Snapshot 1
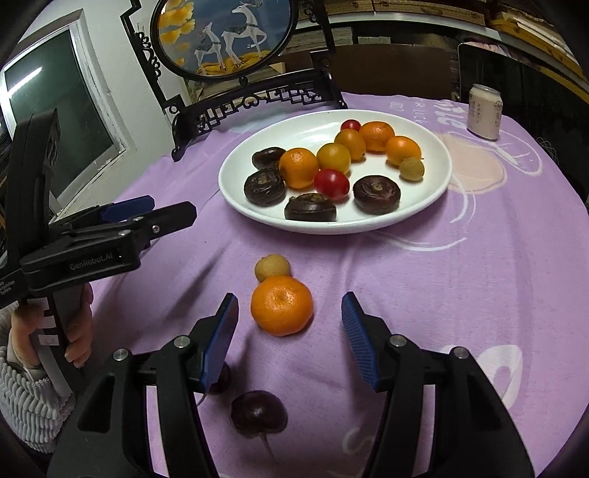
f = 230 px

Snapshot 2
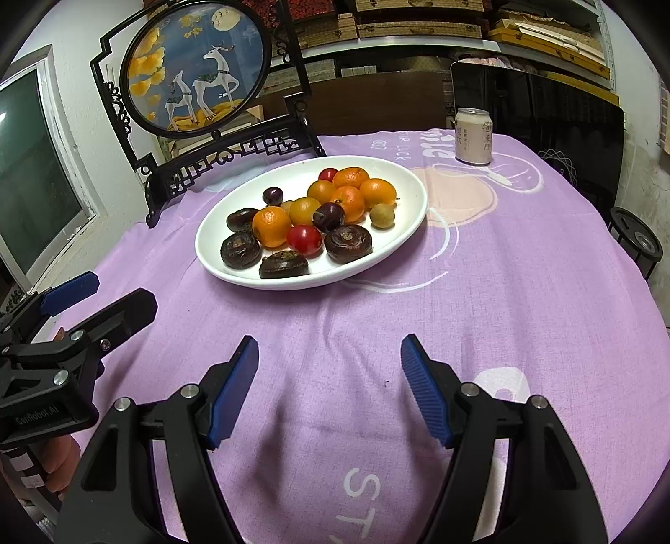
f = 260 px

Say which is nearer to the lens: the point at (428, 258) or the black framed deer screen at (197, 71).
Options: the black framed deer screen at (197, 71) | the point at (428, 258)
the point at (428, 258)
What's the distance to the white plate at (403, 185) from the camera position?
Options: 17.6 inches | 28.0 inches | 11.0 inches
11.0 inches
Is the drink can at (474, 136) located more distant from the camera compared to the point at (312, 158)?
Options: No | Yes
No
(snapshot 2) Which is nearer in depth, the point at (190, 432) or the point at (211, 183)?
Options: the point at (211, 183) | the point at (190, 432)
the point at (190, 432)
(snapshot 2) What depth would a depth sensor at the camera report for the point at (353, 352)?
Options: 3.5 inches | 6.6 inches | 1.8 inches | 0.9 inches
6.6 inches
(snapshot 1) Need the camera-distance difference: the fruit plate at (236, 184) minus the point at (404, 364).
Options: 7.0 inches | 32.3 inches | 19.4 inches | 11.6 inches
7.0 inches
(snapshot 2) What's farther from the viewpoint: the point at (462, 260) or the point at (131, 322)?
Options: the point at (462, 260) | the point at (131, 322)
the point at (462, 260)
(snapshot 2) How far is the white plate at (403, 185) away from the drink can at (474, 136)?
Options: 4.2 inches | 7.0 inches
7.0 inches
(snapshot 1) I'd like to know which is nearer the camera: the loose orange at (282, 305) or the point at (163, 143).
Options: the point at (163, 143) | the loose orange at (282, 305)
the loose orange at (282, 305)
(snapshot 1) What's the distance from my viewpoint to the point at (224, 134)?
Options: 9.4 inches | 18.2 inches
18.2 inches
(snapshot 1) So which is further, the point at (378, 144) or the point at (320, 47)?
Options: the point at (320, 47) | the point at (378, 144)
the point at (320, 47)
